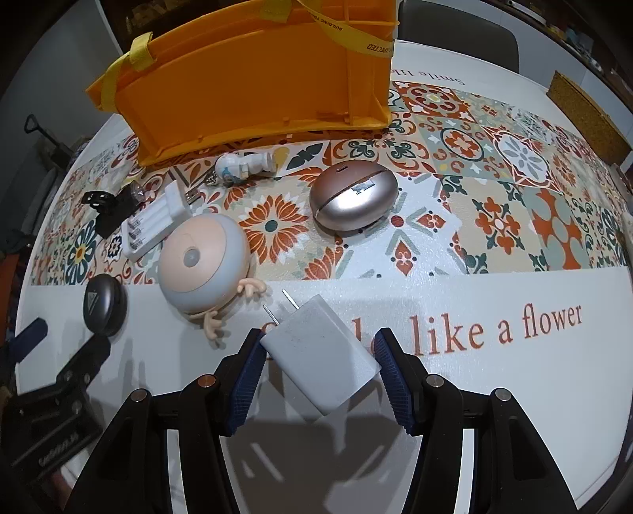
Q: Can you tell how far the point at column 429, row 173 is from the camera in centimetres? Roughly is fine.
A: 18 centimeters
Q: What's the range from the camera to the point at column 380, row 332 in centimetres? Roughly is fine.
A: 11 centimeters
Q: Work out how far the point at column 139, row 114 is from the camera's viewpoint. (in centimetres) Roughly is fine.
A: 15 centimeters
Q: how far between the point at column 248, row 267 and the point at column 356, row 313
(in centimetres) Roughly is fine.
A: 7 centimeters
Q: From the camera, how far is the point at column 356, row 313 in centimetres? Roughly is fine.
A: 15 centimeters
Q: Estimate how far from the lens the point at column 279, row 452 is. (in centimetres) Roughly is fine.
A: 12 centimeters
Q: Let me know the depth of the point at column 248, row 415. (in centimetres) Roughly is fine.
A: 13 centimeters
